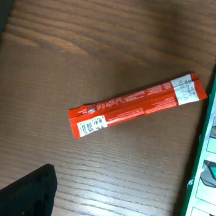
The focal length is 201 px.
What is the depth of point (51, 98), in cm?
23.5
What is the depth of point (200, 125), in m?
0.24
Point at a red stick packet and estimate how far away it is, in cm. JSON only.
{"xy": [137, 105], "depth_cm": 22.8}
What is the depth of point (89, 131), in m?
0.23
